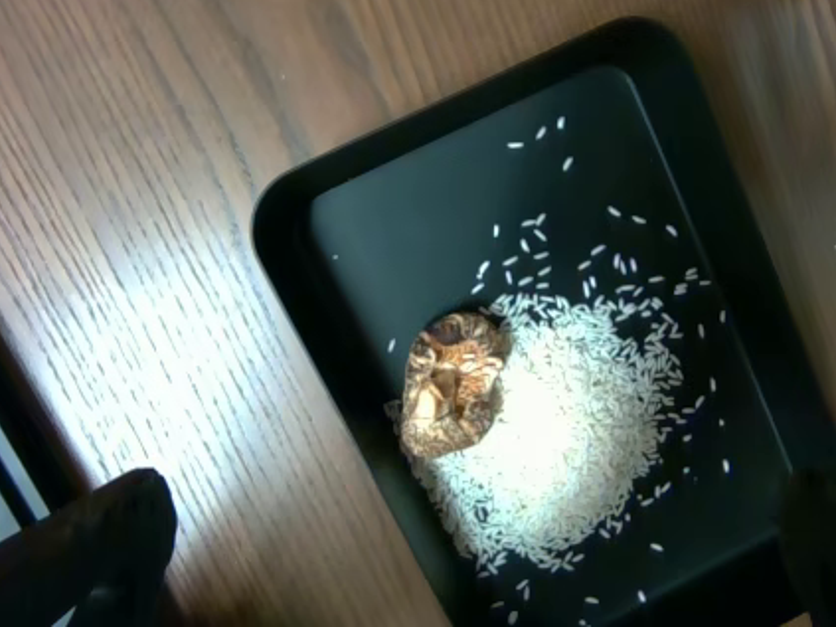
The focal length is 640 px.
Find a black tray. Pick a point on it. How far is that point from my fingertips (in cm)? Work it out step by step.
Where the fingertips would meet: at (470, 499), depth ~ 9.5 cm
Black tray: at (378, 218), depth ~ 28.5 cm
Forward = object depth - fingertip depth = 28.5 - 9.5 = 19.0 cm
Right of the fingertips ~ -4.2 cm
Down from the fingertips ~ -5.8 cm
Distance = sqrt(forward**2 + right**2 + down**2) = sqrt(19.0**2 + (-4.2)**2 + (-5.8)**2) = 20.3 cm
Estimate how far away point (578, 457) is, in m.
0.31
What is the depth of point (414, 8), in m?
0.28
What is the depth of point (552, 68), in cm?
26.7
